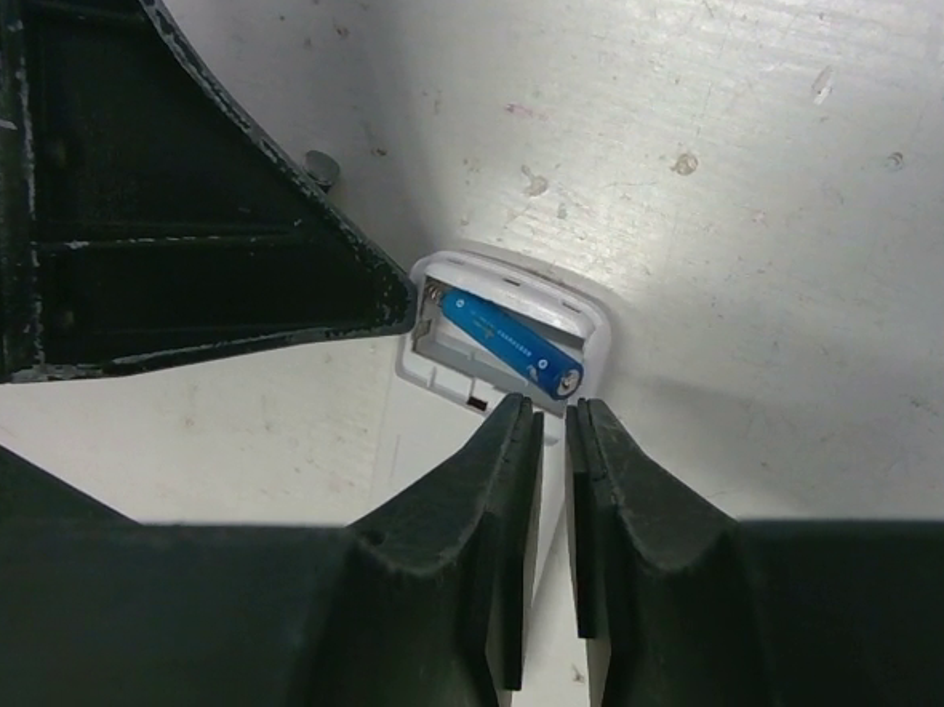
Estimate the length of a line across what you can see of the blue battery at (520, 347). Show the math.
True size ~ 4.1 cm
Opposite edges: (444, 293), (577, 388)
Size in the image = sqrt((577 - 444)**2 + (388 - 293)**2) = 163 px
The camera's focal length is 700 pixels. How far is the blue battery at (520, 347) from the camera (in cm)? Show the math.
Distance from the camera = focal length * true size / size in the image = 700 * 4.1 / 163 = 17.6 cm
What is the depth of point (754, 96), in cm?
14.8
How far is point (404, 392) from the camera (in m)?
0.205
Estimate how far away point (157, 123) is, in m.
0.127
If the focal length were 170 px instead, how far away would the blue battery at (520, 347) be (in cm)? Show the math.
Distance from the camera = focal length * true size / size in the image = 170 * 4.1 / 163 = 4.3 cm
